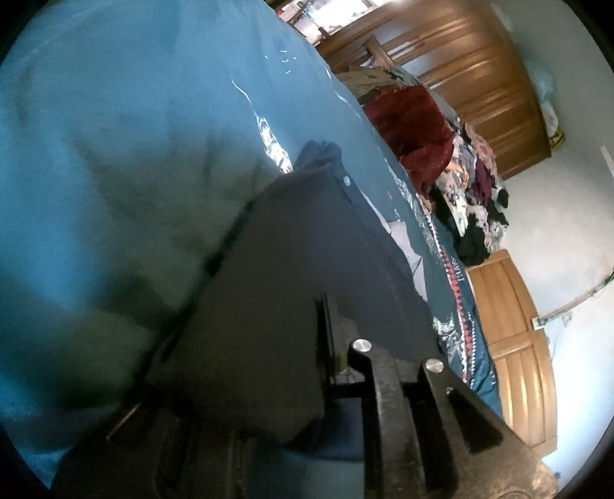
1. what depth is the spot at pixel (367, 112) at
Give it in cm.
approximately 114.2 centimetres
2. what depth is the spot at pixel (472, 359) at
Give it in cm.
approximately 56.7 centimetres
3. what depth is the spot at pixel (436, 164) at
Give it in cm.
approximately 115.6 centimetres
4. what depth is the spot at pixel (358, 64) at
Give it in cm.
approximately 126.8 centimetres
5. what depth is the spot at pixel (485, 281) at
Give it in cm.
approximately 112.6 centimetres
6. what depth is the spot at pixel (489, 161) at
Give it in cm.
approximately 126.8 centimetres
